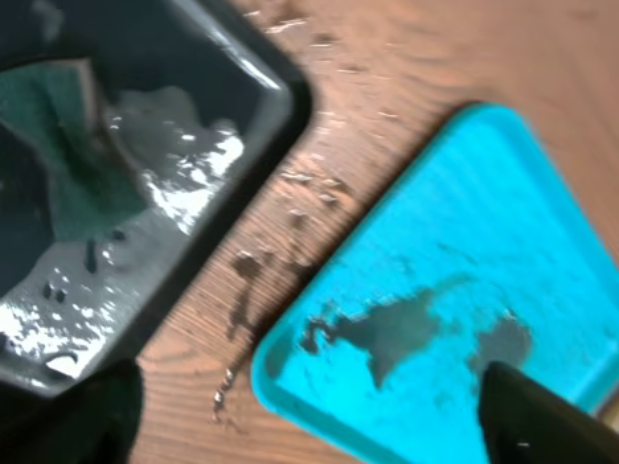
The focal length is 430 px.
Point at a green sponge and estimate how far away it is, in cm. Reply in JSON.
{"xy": [40, 98], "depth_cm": 22.3}
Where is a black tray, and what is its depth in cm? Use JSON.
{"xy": [160, 36], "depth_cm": 24.0}
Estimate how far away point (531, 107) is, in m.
0.35
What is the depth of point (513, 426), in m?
0.08
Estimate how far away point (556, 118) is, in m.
0.36
